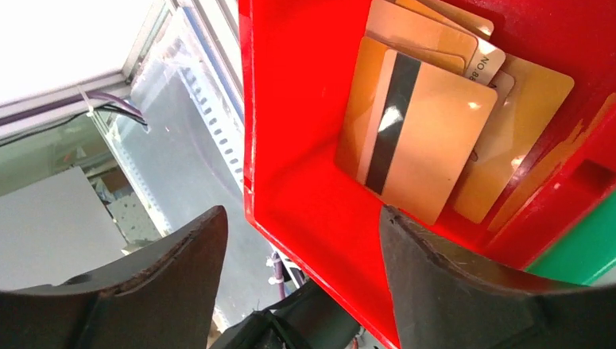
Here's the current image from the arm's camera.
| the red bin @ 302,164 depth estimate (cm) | 21.0 |
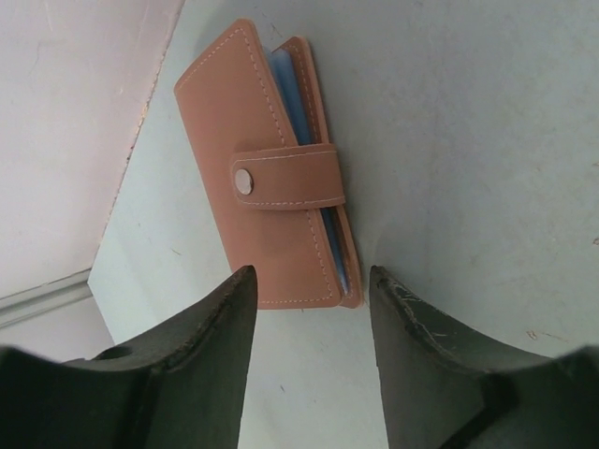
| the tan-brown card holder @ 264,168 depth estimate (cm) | 14.0 |
